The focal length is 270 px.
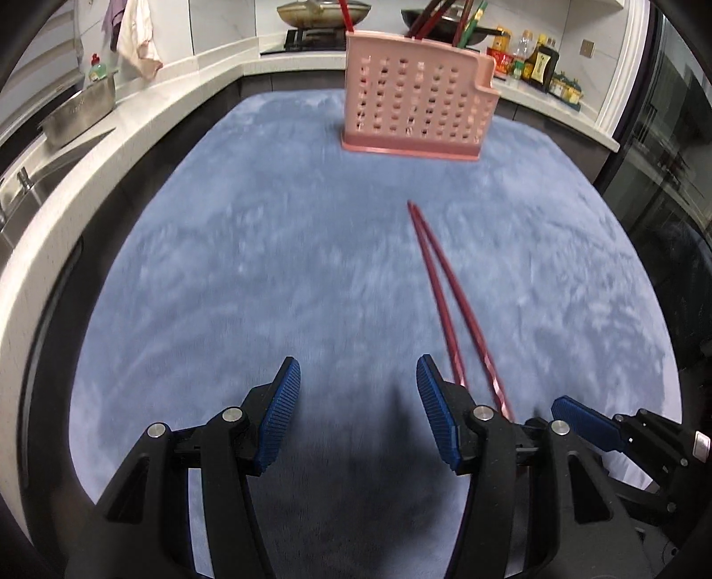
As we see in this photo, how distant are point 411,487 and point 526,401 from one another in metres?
0.10

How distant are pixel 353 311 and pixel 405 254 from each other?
0.218ft

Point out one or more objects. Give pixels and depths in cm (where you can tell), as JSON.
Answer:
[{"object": "blue cloth", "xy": [266, 245], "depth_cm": 21.1}, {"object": "chopsticks", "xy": [440, 298], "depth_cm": 19.1}, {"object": "steel pot", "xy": [77, 116]}, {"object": "holder", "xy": [416, 103], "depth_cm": 24.3}]

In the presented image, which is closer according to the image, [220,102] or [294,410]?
[294,410]

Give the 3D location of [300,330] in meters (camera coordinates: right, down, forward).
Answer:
(-0.037, 0.027, 0.175)

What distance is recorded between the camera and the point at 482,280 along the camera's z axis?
0.20m

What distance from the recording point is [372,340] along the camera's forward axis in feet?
0.57

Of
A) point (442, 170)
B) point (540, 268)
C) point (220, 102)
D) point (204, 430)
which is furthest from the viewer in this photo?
point (220, 102)

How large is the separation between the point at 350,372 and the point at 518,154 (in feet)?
1.40

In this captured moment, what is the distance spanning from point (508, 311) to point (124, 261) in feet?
1.15

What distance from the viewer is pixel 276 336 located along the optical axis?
0.17 m

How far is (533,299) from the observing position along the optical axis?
19.9 centimetres

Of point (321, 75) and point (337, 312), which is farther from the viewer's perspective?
point (321, 75)

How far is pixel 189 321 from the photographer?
171 millimetres

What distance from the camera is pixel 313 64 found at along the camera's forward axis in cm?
51.5

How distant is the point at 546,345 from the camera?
0.18m

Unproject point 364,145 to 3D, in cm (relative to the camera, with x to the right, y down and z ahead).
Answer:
(0.9, -17.0, 29.3)

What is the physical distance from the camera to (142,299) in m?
0.18
